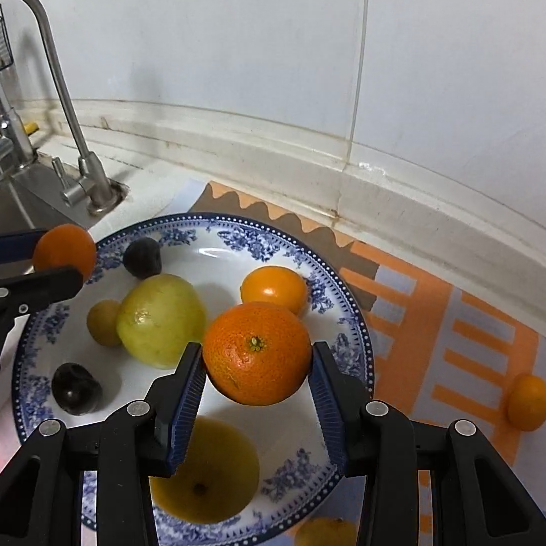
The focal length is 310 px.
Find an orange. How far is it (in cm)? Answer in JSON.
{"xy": [256, 348], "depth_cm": 9.9}
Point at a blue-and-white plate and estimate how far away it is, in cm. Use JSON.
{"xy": [211, 251], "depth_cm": 21.1}
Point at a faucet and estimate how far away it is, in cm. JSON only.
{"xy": [94, 185], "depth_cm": 26.7}
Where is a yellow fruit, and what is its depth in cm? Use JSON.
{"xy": [214, 484], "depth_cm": 9.1}
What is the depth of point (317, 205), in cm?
24.4
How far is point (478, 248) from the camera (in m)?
0.181
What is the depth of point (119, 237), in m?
0.215
